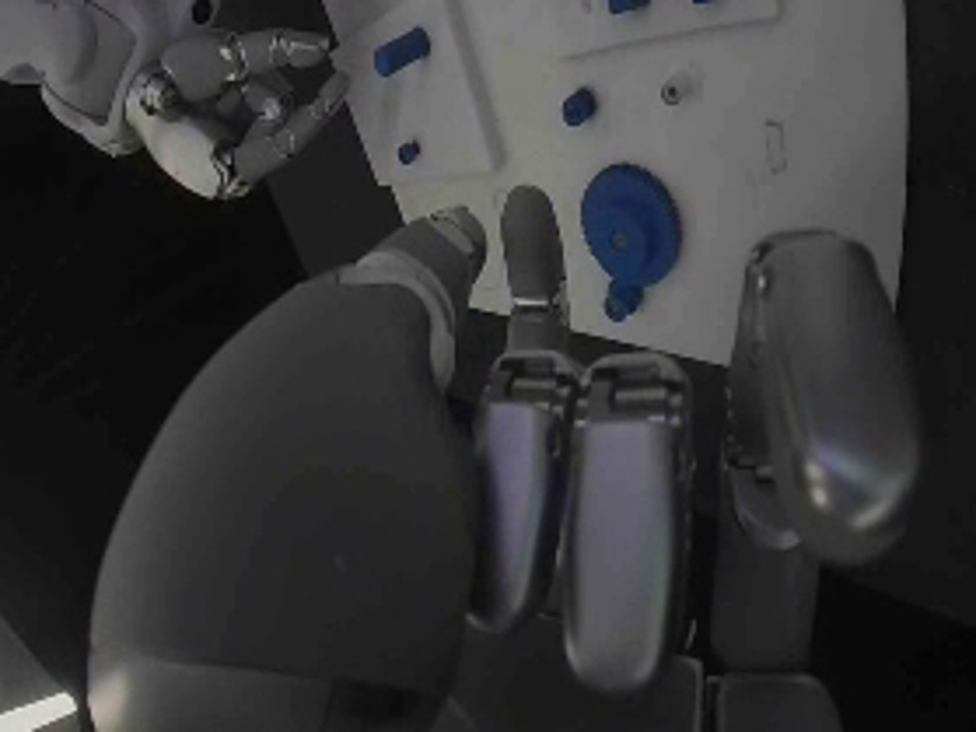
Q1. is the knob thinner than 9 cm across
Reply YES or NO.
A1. YES

